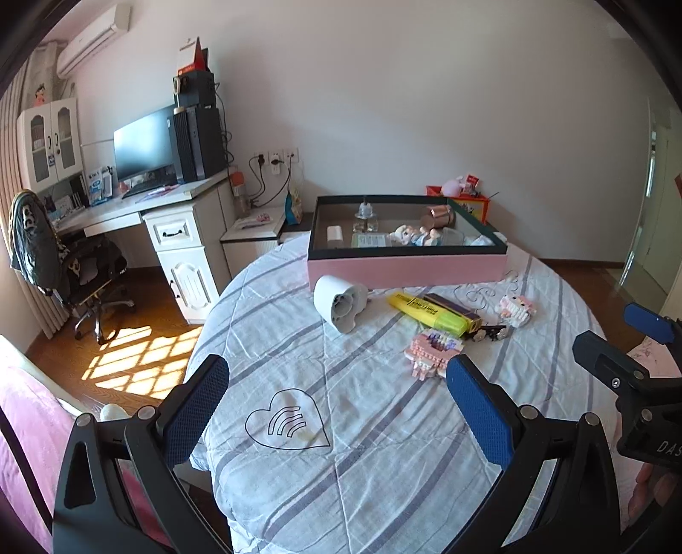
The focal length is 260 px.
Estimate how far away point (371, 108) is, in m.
1.161
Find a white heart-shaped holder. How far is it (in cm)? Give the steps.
Position in the image: (339, 301)
Edges: (313, 297), (360, 311)
Apparent span = √((360 - 313)² + (311 - 297)²) = 49 px
Actual span ≈ 5.3 cm
Distance from the camera = focal length · actual span / apparent span = 260 · 5.3 / 49 = 28.1 cm
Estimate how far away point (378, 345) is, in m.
0.253
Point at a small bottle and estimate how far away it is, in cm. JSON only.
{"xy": [365, 222], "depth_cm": 45.0}
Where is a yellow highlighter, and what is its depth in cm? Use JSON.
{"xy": [434, 316], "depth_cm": 25.6}
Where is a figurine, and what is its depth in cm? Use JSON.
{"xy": [515, 310], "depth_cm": 25.0}
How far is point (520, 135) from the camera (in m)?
1.150
